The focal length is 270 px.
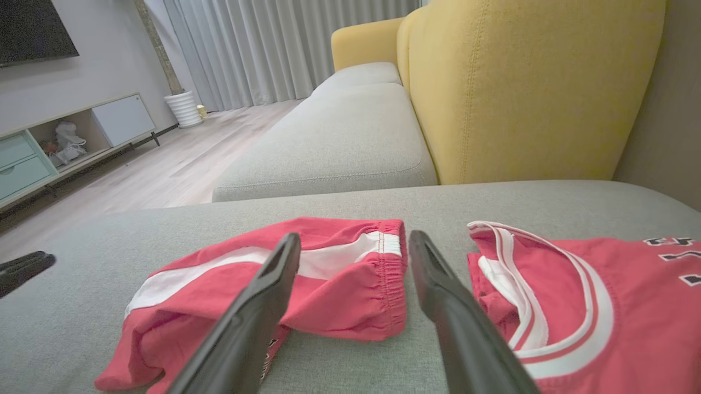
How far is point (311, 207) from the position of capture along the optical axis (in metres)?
0.42

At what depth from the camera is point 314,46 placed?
3309mm

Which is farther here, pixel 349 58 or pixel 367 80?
pixel 349 58

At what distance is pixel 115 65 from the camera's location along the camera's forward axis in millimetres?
2497

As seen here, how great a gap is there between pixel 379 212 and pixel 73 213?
2.07 m

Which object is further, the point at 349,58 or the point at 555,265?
the point at 349,58

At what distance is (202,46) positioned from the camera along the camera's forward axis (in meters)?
3.39

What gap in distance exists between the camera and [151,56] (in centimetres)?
288.4

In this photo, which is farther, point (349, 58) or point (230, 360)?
point (349, 58)

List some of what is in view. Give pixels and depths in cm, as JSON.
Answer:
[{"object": "low cabinet", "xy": [65, 143], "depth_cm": 192.7}, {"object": "jersey", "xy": [630, 306], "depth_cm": 17.9}, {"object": "shorts", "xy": [350, 295], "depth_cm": 20.0}, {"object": "yellow backrest", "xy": [526, 93], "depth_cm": 41.9}]

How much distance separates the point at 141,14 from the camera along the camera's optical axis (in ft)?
8.87

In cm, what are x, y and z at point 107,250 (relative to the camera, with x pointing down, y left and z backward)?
(5.0, 37.8, -40.6)

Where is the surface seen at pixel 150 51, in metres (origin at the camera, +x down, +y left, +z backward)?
(-1.847, 2.207, -2.875)

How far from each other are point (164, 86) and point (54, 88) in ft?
3.85

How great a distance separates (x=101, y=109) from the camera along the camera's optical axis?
2.04 m

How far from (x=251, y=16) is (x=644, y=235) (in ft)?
13.43

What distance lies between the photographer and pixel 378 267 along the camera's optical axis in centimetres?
20.5

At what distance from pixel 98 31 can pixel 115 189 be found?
1797 mm
